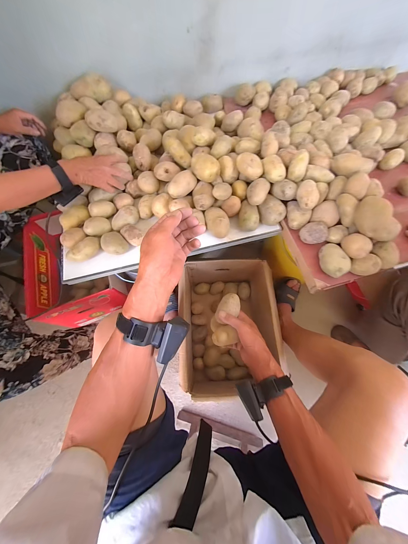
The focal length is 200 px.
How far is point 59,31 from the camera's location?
21.81 inches

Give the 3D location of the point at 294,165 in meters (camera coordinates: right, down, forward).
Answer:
(0.226, -0.266, 0.501)

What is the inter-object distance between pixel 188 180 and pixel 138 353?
1.353 ft

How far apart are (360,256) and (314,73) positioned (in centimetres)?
84.0

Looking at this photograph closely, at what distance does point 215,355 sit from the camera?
0.75 m

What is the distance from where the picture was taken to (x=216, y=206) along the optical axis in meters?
0.56

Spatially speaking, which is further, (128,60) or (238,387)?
(128,60)

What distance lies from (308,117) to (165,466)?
100.2cm

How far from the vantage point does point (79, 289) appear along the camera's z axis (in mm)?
838

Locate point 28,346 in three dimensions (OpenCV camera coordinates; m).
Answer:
(-0.428, 0.181, 0.490)

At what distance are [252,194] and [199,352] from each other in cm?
60.1

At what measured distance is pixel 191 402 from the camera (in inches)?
30.09

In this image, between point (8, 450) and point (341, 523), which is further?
point (8, 450)

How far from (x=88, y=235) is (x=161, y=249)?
1.096ft

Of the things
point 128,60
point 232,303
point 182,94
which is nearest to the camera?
point 232,303

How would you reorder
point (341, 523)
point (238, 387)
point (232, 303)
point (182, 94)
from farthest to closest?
point (182, 94) → point (232, 303) → point (238, 387) → point (341, 523)

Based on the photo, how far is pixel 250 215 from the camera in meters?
0.51

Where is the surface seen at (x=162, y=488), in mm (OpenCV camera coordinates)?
(-67, 351, 327)

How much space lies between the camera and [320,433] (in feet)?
1.10

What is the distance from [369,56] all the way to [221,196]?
905 millimetres

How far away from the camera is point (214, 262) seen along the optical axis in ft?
2.47

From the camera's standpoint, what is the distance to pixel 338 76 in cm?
73.1
